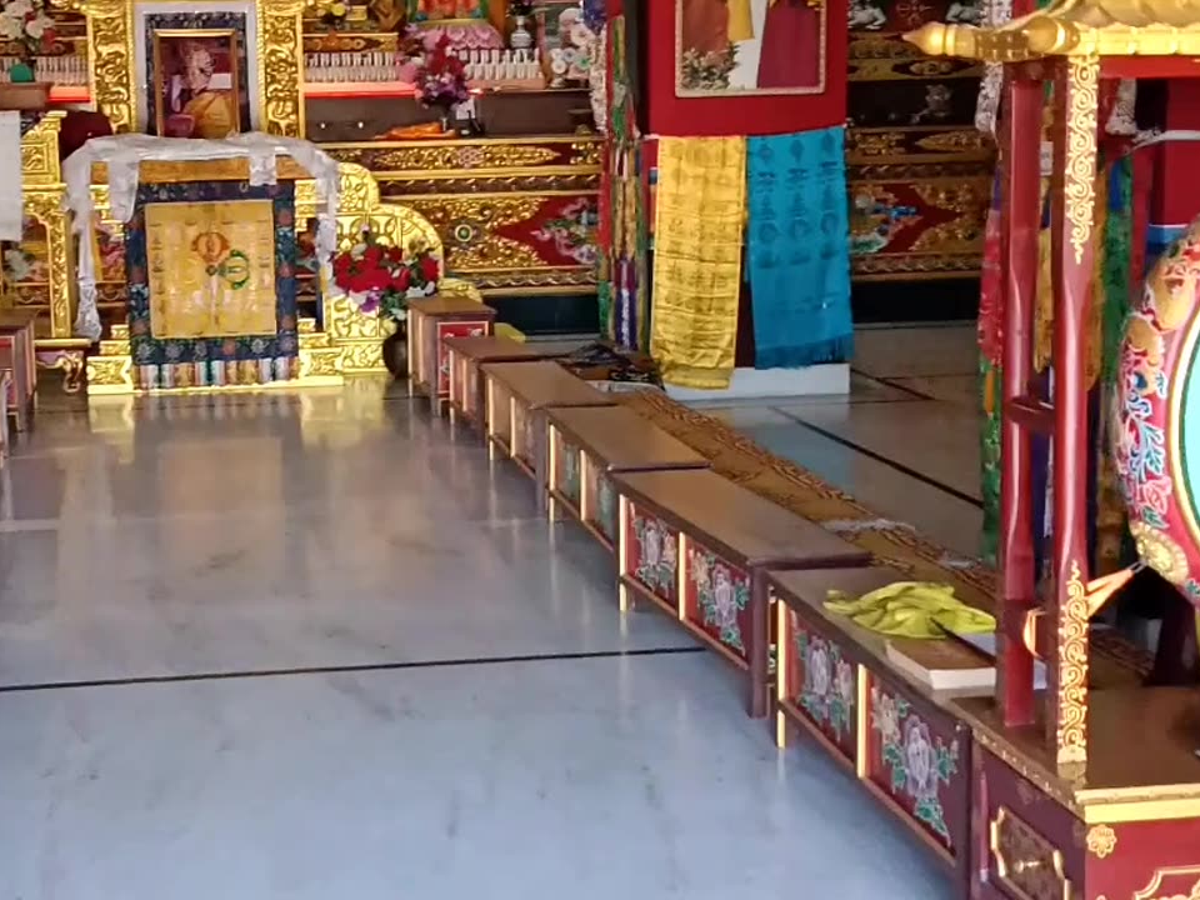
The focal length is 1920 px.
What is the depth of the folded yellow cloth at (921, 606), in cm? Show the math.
Endpoints: (827, 609), (984, 610)
Real size ≈ 26.2 cm
Size in the image = √((984 − 827)² + (610 − 609)²) = 157 px
Distance = focal length × real size ÷ size in the image = 1920 × 26.2 ÷ 157 = 320.4 cm
